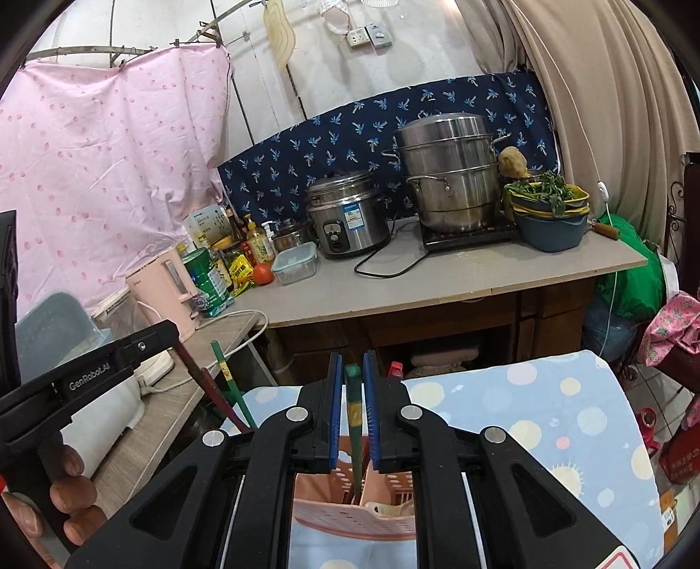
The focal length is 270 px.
[INFO] the point at x=497, y=275 distance from lens: 54.7 cm
[INFO] the point at x=318, y=283 distance from lens: 78.5 cm
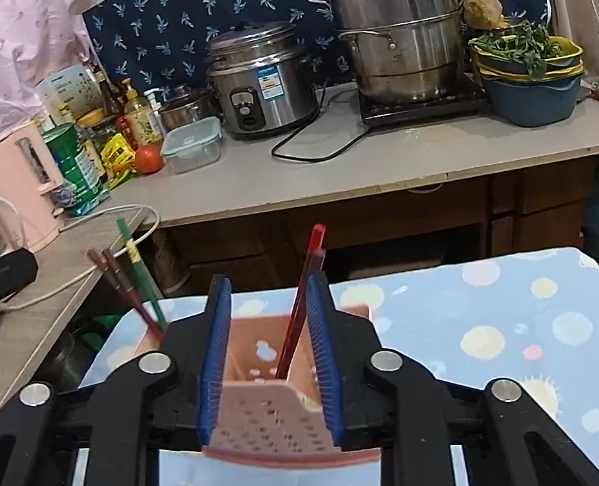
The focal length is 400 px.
[INFO] the point at x=85, y=40 distance from lens: 106.9 cm
[INFO] the point at x=539, y=99 distance from lens: 60.7 cm
